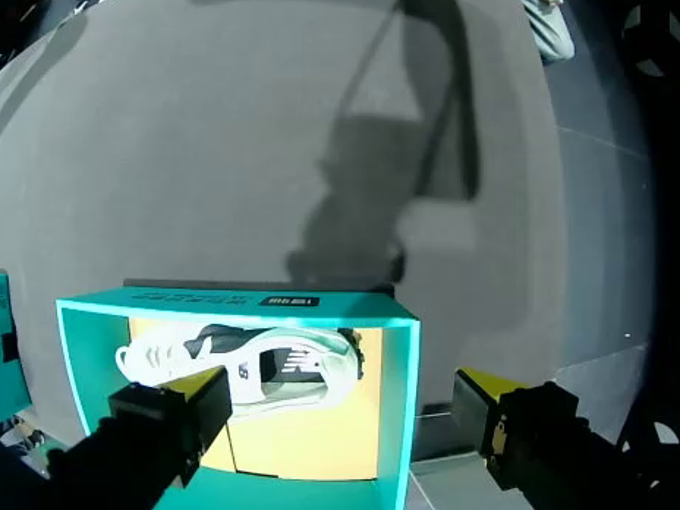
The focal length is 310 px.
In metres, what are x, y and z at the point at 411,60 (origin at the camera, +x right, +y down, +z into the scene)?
(0.096, -0.274, 0.366)

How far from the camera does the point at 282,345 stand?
0.918 feet

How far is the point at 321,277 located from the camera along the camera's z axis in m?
0.371

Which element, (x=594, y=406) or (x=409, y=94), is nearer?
(x=409, y=94)

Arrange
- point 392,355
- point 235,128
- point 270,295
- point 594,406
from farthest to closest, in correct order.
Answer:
point 594,406
point 235,128
point 270,295
point 392,355

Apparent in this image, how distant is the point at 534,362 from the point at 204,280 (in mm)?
483

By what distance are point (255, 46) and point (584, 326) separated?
1690mm

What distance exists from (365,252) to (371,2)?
15.44 inches

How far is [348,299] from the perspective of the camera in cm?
31.3

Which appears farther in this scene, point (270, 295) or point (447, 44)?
point (447, 44)

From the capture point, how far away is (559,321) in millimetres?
381

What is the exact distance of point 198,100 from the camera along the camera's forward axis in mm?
364

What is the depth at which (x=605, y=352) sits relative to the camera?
1.175 meters

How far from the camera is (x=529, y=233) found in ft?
1.233

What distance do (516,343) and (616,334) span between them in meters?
1.549

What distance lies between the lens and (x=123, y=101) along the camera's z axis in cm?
36.2

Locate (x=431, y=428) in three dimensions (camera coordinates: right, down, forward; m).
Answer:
(0.128, 0.248, 0.378)

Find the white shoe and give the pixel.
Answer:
[265,364]
